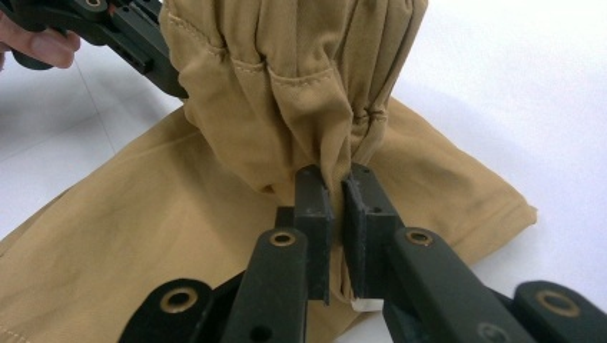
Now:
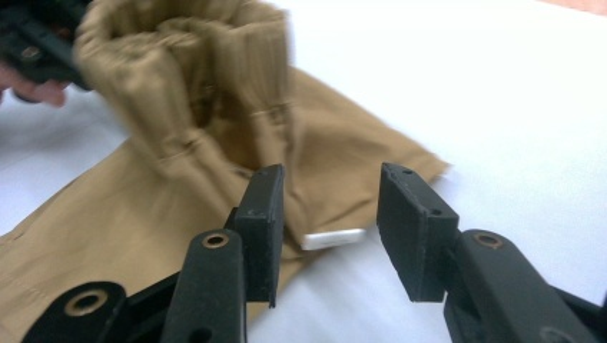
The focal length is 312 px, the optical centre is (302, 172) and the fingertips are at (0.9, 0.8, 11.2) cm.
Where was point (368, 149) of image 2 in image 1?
[439, 177]
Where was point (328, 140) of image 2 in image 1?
[388, 158]
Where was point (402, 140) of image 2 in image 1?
[486, 173]
